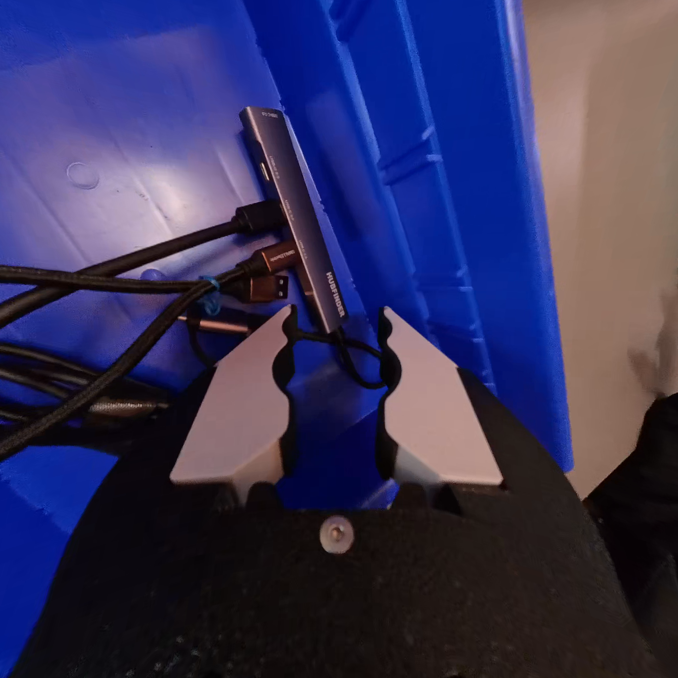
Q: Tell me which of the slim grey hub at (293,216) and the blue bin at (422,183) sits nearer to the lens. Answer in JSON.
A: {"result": "blue bin"}
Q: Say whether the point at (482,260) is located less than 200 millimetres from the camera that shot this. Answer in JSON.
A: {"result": true}
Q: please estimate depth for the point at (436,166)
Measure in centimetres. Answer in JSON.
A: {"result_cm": 9.3}
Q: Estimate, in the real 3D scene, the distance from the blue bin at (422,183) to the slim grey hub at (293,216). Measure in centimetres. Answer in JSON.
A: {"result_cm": 6.1}
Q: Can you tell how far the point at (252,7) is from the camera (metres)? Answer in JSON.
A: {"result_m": 0.120}
